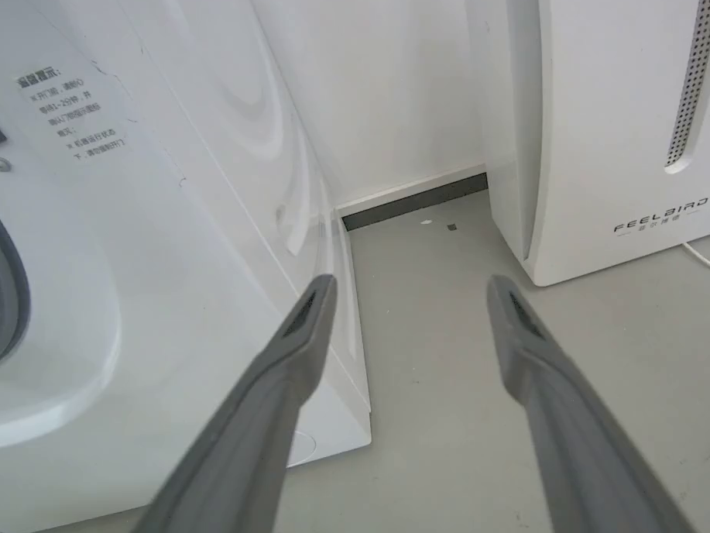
the spot at (478, 462) depth value (m) = 0.45
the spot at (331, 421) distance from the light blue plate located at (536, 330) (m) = not in the image
sensor-to-white FEELBAIRD appliance located at (607, 105) distance (m) = 0.38
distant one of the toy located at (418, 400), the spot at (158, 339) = can't see any toy
